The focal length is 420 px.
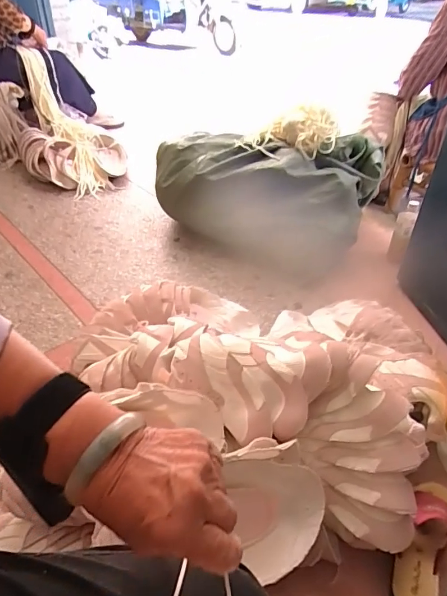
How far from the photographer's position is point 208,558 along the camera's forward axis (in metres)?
0.248

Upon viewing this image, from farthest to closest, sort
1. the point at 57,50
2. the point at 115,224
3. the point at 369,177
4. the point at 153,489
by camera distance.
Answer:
the point at 57,50 > the point at 115,224 > the point at 369,177 > the point at 153,489

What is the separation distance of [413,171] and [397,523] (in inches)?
50.79

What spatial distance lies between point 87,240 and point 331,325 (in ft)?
2.817

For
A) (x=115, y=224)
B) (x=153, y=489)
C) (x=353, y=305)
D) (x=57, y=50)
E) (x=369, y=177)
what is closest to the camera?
(x=153, y=489)

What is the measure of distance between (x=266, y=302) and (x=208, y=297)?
0.208 metres

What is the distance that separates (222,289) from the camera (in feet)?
4.146

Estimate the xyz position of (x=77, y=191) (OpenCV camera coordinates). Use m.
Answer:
(-0.584, -0.429, 1.701)

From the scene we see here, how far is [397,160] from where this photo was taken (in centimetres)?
155.1

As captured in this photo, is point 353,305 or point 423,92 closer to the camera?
point 353,305

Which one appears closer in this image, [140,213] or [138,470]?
[138,470]

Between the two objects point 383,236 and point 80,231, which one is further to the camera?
point 383,236

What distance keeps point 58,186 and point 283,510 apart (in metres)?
1.516

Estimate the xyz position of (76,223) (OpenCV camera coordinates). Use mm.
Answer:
(-531, -268, 1529)

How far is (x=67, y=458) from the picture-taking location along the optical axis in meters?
0.259

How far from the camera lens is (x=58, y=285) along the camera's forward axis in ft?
4.088

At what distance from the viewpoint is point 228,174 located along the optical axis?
1.317 meters

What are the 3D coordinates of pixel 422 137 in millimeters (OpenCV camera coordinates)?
(684, -551, 1457)

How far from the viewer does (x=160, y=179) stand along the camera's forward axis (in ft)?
4.570

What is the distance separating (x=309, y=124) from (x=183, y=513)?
119.9 centimetres

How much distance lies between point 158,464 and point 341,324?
2.850 feet

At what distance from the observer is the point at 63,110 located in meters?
2.031

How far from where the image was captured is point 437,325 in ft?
3.621
